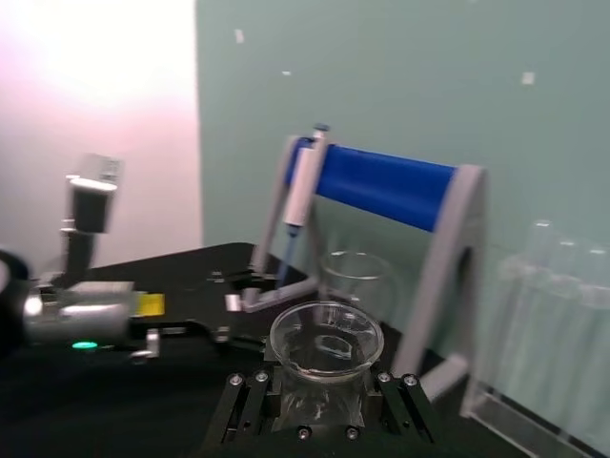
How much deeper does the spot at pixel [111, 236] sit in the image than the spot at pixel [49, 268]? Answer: 0.700 m
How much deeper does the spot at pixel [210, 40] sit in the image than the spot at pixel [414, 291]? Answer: 0.361 m
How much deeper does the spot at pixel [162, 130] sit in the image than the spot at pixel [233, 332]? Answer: 0.635 m
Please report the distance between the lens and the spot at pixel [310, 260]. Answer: 0.717 m
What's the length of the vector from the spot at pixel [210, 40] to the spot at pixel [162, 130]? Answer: 0.255 m
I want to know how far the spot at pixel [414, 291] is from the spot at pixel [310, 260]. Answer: 0.233 m
